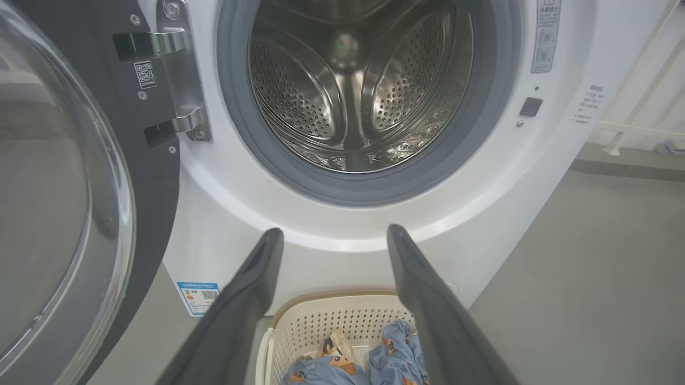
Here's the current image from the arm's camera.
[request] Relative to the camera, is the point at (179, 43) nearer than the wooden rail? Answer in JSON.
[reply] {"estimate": null}
[request] Where in the image do you see the cream basket, and how far from the camera (in mm)? Answer in JSON.
[reply] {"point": [342, 321], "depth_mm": 479}
[request] Pick the farther one: the point at (341, 364) or the point at (240, 25). Answer in JSON.
[reply] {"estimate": "point at (341, 364)"}
